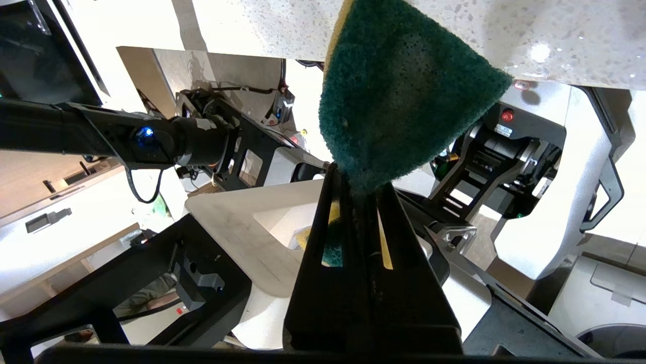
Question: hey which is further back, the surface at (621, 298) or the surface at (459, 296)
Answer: the surface at (621, 298)

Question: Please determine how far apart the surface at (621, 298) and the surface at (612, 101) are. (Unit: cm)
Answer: 58.6cm

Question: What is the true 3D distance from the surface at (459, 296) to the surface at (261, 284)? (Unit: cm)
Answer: 23.7cm

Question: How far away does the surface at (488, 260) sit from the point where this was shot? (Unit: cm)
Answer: 108.8cm

